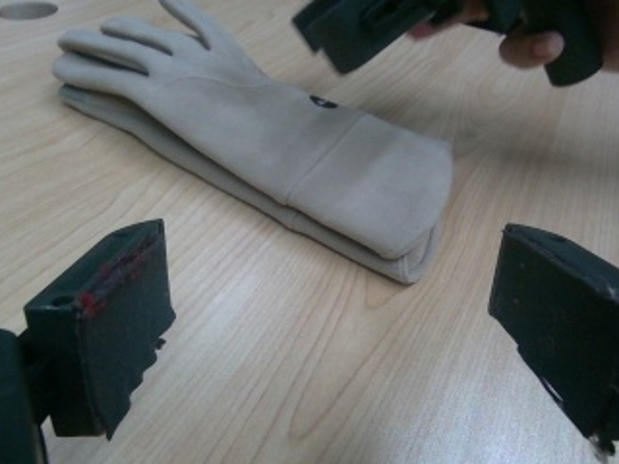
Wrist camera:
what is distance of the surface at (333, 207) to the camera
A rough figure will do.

Approx. 18 centimeters.

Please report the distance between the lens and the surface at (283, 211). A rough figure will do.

Approx. 19 centimeters.

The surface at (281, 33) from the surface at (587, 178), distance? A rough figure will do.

Approx. 26 centimeters.

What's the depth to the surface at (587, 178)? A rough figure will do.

Approx. 25 centimeters.

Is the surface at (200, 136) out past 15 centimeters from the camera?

Yes.

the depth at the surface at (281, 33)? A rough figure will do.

Approx. 37 centimeters.

